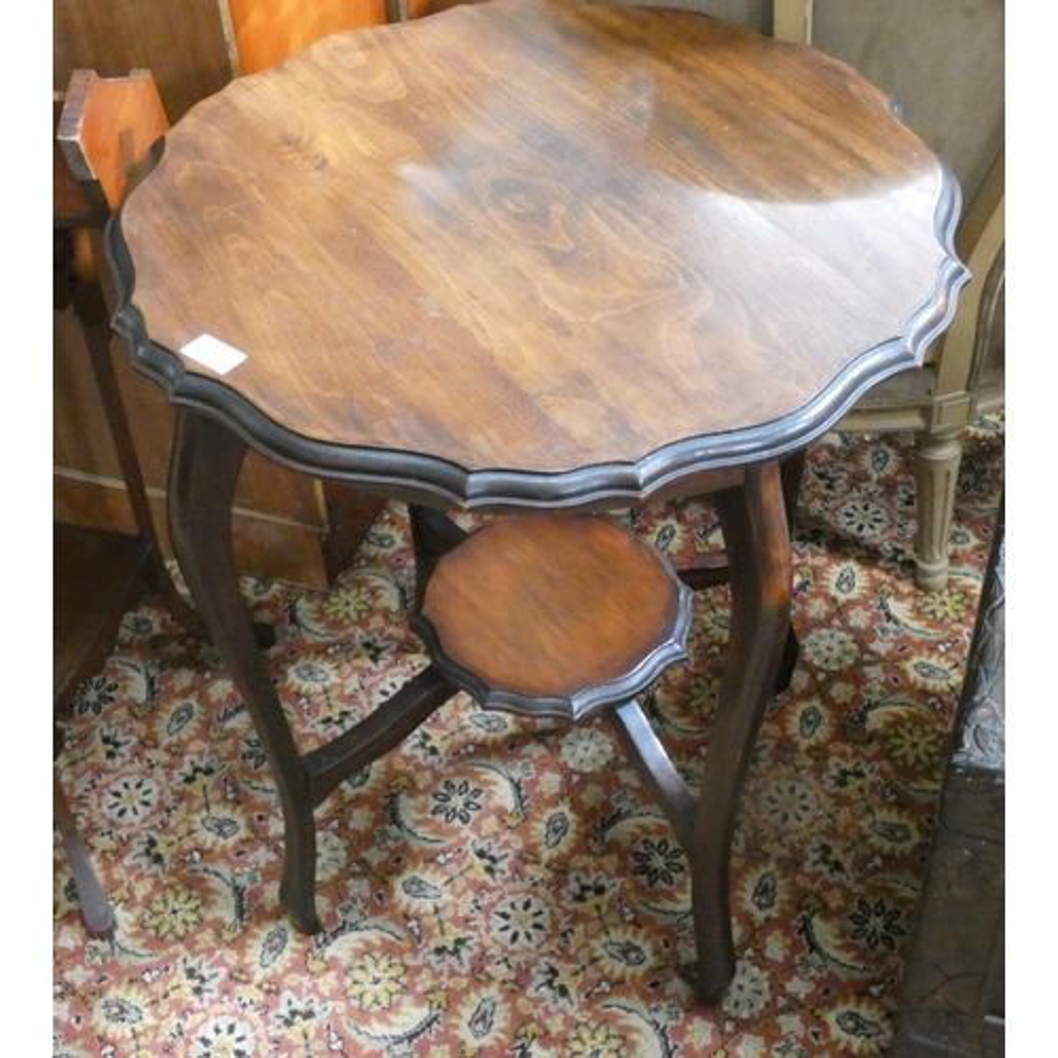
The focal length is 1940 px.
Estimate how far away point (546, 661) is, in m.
2.13
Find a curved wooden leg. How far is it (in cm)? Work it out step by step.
Position in the image: (739, 701)
Edge pixels: (701, 1001), (773, 460)
Size in the image = sqrt((773 - 701)^2 + (1001 - 460)^2) = 546 px
Real size ≈ 52.0 cm
Depth = focal length * real size / size in the image = 1940 * 52.0 / 546 = 184.8 cm
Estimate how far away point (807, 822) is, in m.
2.34
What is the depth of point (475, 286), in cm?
178.7
